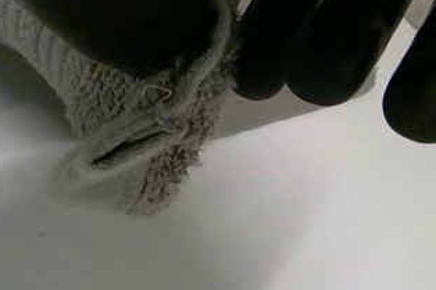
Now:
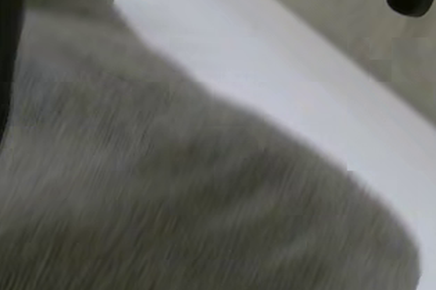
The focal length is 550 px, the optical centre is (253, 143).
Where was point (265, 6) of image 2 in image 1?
out of view
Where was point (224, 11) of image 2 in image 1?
out of view
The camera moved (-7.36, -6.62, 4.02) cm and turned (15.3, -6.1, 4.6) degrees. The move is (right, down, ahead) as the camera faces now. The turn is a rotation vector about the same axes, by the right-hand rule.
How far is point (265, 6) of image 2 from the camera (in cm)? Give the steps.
In image 1: out of view, so can't triangulate
Depth by eye ≈ 70.0 cm
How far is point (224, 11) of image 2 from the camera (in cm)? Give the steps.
In image 1: out of view, so can't triangulate
Depth by eye ≈ 59.3 cm
